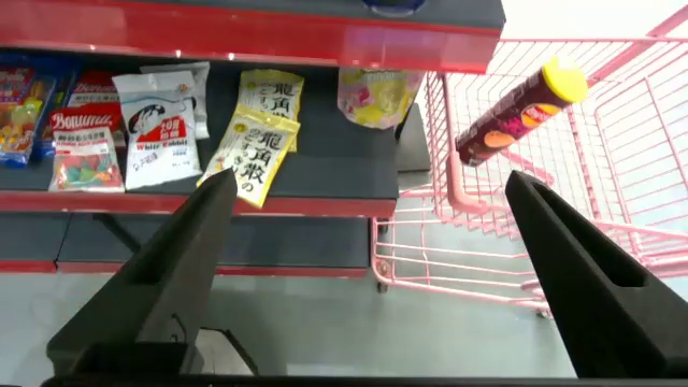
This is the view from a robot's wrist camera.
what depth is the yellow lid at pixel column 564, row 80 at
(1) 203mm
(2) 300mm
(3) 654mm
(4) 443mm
4
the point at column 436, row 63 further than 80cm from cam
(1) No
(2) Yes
1
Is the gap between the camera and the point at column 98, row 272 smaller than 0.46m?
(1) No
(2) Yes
1
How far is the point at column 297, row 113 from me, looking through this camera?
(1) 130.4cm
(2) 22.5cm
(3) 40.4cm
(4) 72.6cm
4
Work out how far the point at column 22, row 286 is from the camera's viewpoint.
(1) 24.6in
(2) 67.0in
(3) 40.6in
3
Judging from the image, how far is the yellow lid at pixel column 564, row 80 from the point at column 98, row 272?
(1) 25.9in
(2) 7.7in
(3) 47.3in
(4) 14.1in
3
